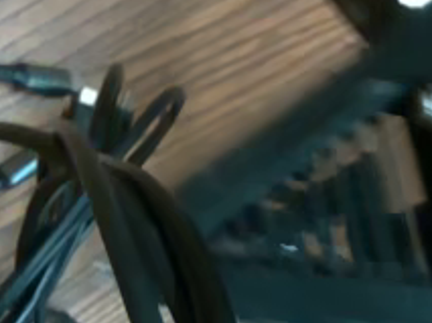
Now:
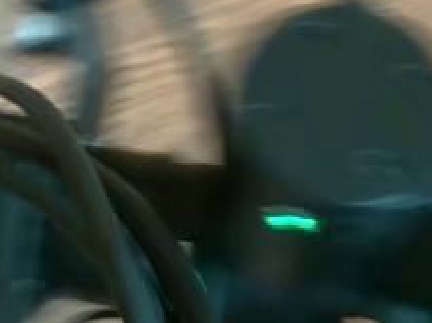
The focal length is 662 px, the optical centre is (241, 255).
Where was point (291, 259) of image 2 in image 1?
moved
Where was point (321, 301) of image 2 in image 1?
moved
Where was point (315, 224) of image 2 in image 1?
moved
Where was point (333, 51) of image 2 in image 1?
moved
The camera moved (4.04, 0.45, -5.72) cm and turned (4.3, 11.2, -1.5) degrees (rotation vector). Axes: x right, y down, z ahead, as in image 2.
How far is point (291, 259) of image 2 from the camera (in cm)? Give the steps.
Same point in image 1: it moved, so can't triangulate
Depth by eye ~ 17.9 cm
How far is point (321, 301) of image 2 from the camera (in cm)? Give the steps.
Same point in image 1: it moved, so can't triangulate
Depth by eye ~ 20.7 cm
